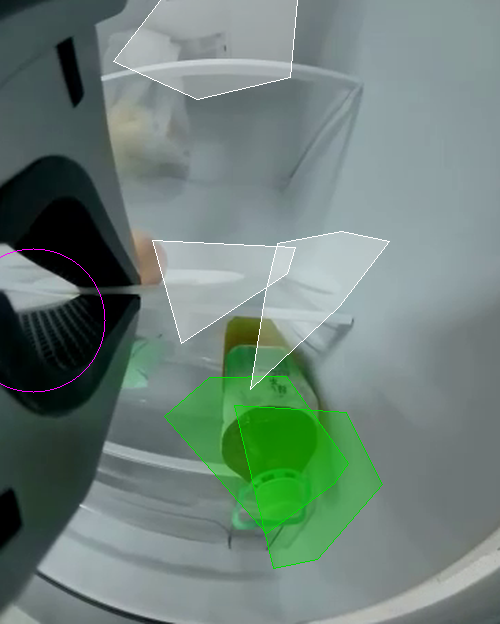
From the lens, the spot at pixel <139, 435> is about 39.2 cm away.
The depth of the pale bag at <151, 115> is 20.2 cm.
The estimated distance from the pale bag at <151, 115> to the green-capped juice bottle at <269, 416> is 39.4 cm.
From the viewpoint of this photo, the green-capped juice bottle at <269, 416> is 15.4 cm away.
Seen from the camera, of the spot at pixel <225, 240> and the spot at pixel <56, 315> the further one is the spot at pixel <225, 240>.
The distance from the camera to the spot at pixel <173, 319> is 41.7 cm.
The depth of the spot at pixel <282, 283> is 39.7 cm.
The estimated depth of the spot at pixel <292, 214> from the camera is 34.4 cm.
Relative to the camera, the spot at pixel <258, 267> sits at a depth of 41.4 cm.
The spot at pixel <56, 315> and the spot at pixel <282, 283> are 36.3 cm apart.
